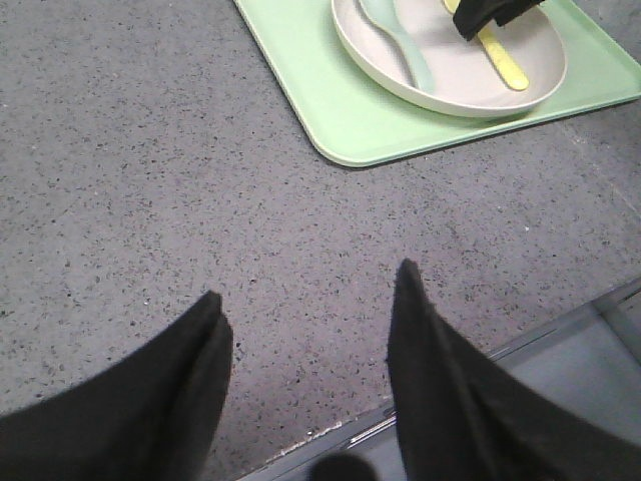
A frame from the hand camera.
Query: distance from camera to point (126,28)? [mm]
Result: roughly 420 mm
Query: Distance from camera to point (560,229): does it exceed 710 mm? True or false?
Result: false
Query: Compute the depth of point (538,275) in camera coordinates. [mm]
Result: roughly 355 mm
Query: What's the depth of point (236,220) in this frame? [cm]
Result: roughly 33.4 cm
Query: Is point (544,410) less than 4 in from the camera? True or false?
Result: true
